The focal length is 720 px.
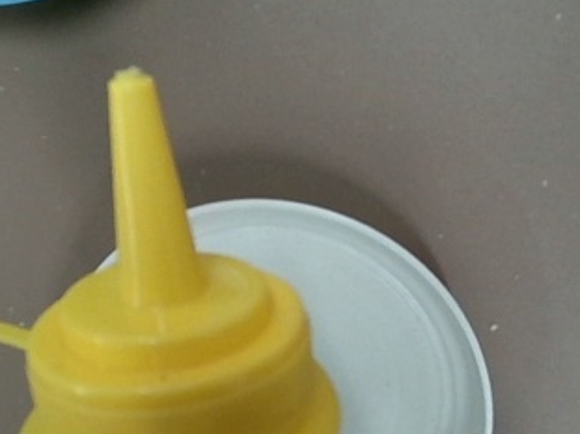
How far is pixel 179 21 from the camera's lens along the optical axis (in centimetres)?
32.1

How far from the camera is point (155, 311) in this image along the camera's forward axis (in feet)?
0.34

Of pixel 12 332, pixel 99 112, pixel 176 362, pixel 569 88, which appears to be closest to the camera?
pixel 176 362

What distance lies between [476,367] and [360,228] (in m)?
0.08

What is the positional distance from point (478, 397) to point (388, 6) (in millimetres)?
169

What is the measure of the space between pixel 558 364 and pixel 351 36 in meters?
0.17

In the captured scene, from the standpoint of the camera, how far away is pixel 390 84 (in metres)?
0.31

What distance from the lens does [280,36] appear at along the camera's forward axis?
12.35 inches

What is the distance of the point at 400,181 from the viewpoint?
1.033 feet

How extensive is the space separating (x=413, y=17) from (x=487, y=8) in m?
0.03

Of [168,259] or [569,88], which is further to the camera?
[569,88]

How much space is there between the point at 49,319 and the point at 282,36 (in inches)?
8.81

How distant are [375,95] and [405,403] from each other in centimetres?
13.8

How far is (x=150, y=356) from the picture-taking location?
9.7cm

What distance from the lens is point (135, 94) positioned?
0.26 m

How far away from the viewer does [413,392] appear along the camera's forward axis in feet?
1.06

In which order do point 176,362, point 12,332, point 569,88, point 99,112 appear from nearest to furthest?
point 176,362 → point 569,88 → point 99,112 → point 12,332

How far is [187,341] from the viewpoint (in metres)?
0.10

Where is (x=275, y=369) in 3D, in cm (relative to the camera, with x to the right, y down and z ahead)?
(-0.5, 5.0, 23.3)

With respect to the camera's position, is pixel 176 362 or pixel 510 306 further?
pixel 510 306

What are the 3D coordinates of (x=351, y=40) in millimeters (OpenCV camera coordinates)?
(26, -73, 309)

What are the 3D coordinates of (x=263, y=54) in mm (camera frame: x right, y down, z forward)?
(-11, -69, 316)

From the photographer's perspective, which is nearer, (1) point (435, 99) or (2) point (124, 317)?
(2) point (124, 317)
